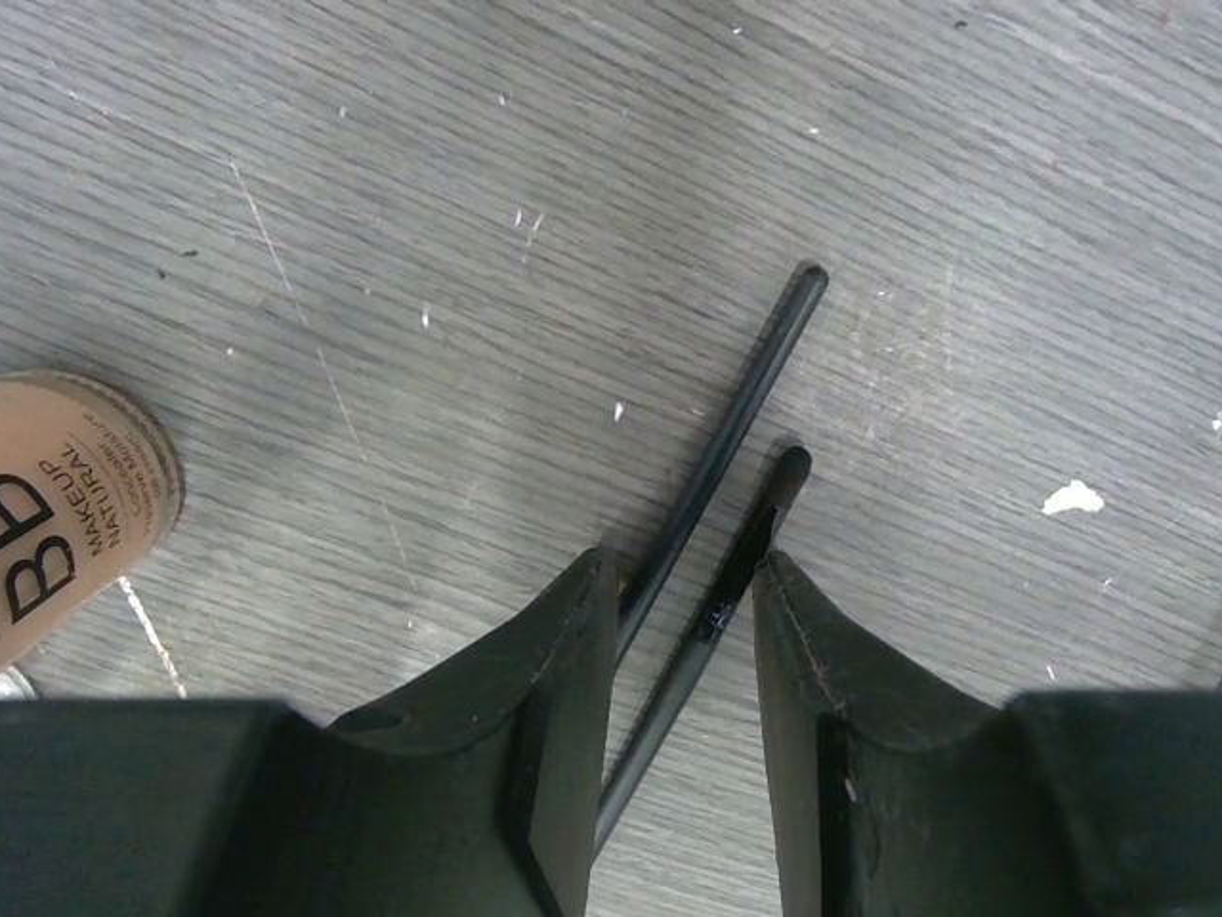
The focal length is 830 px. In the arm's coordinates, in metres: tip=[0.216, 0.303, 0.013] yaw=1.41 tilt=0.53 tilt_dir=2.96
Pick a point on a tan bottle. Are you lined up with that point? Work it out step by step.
Tan bottle: pixel (42, 491)
Where the gripper would land: (681, 566)
Offset right in the picture ≈ -0.088 m
Offset up in the picture ≈ 0.025 m
Picture right, in the arm's axes = (cos(yaw), sin(yaw)) = (cos(1.41), sin(1.41)) = (0.160, 0.987)
Picture up, in the arm's axes = (-sin(yaw), cos(yaw)) = (-0.987, 0.160)
Move = offset right × picture right + offset up × picture up = -0.088 × (0.160, 0.987) + 0.025 × (-0.987, 0.160) = (-0.039, -0.083) m
Target = tip + move = (0.216, 0.303) + (-0.039, -0.083) = (0.177, 0.220) m
Distance to move = √((-0.039)² + (-0.083)²) = 0.092 m
Lined up (within 0.02 m)? 0.092 ≥ 0.02, so no
